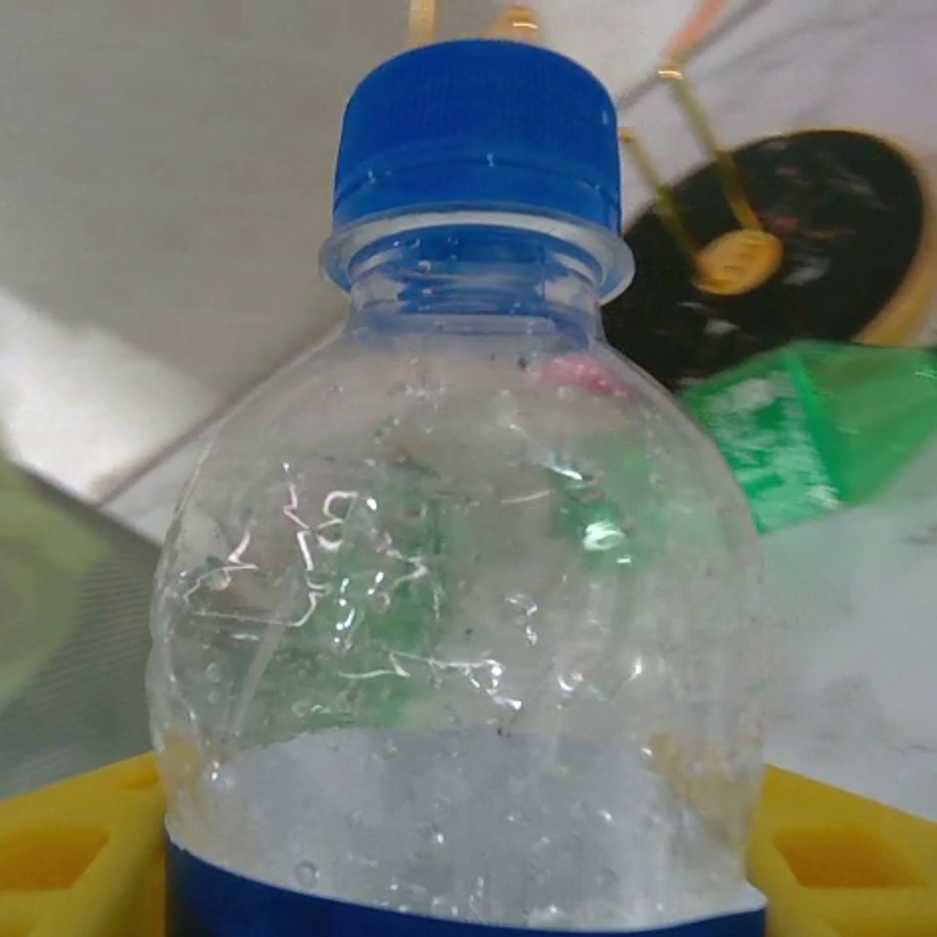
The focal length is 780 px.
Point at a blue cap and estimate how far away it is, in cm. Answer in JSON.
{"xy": [462, 123], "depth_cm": 8.4}
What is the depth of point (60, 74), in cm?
43.4
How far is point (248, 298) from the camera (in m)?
0.56
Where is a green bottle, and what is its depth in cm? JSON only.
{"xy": [815, 424], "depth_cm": 24.7}
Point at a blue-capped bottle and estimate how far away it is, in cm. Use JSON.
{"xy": [458, 672], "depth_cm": 7.2}
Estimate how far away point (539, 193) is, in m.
0.08
